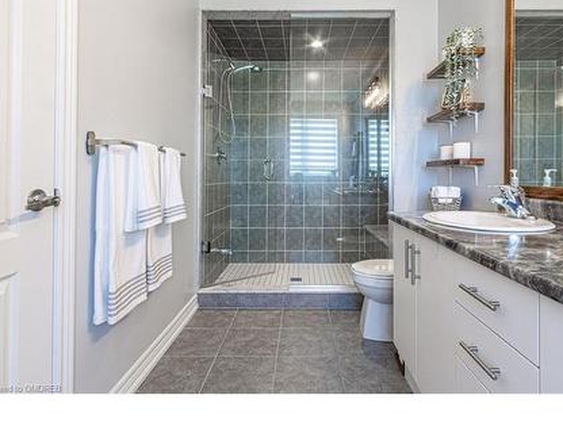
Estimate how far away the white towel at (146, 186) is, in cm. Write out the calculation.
Opposite edges: (144, 141), (143, 230)
Actual size ≈ 38.6 cm
Size in the image = √((144 − 143)² + (230 − 141)²) = 89 px
Focal length ≈ 330 px
Depth = focal length × actual size / size in the image = 330 × 38.6 / 89 = 143.1 cm
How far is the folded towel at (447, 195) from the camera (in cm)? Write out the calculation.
Opposite edges: (430, 194), (461, 195)
Actual size ≈ 20.6 cm
Size in the image = √((461 − 430)² + (195 − 194)²) = 31 px
Depth = focal length × actual size / size in the image = 330 × 20.6 / 31 = 219.3 cm
